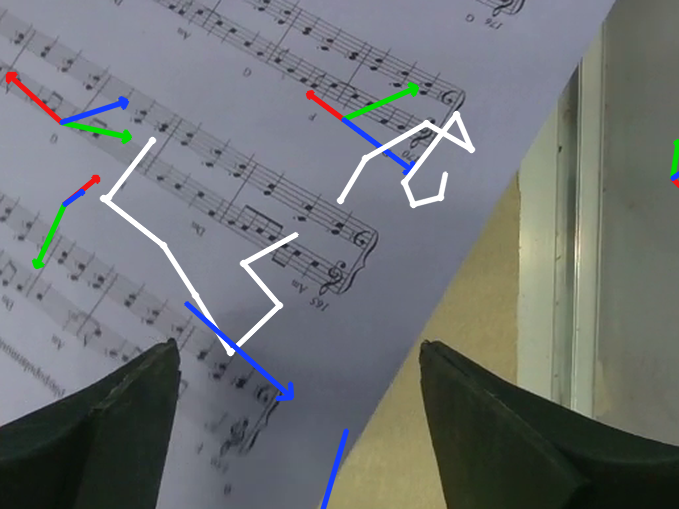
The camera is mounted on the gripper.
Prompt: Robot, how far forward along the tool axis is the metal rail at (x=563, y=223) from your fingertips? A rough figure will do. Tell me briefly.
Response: Something like 9 cm.

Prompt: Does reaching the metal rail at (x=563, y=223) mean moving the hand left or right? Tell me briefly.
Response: Right, judging by the image.

